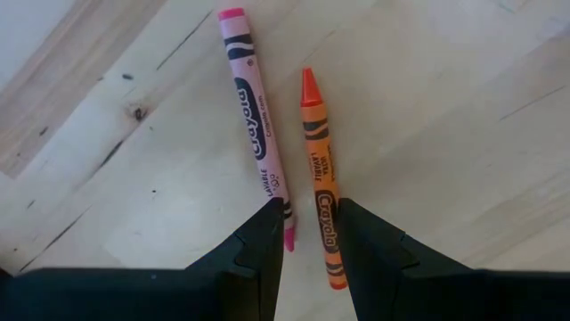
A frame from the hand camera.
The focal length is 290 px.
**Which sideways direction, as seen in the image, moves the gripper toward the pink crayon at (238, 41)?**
left

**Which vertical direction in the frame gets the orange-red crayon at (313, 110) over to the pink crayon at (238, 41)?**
up

